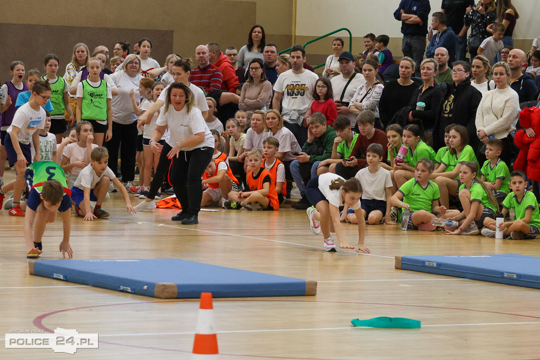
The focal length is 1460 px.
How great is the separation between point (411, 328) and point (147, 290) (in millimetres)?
1927

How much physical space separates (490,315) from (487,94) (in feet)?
36.3

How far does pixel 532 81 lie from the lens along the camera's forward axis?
2095 cm

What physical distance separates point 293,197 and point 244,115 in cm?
259

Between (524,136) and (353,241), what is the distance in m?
3.68

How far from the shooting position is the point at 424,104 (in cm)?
2091

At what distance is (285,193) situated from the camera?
23797 millimetres

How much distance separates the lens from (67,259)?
36.9ft

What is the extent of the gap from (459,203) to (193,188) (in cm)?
444

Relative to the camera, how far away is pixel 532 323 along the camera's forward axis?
8555 mm

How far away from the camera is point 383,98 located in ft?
73.1

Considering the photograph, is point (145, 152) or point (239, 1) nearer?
point (145, 152)

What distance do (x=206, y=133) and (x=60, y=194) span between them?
5882mm

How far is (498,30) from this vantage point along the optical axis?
25844 mm

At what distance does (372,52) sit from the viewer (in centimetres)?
2912

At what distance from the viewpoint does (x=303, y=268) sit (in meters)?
12.2

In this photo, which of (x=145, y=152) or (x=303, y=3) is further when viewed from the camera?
(x=303, y=3)

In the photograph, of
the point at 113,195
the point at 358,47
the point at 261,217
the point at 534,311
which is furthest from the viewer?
the point at 358,47

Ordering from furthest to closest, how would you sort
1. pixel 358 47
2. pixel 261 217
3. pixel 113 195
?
pixel 358 47
pixel 113 195
pixel 261 217

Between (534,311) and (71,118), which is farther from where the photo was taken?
(71,118)

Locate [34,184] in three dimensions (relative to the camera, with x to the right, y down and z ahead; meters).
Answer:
(-1.99, 0.04, 12.37)

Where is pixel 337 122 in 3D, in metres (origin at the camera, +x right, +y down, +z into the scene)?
(1.01, -0.86, 21.78)

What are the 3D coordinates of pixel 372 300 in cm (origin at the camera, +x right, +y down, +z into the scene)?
(68, 80, 972)
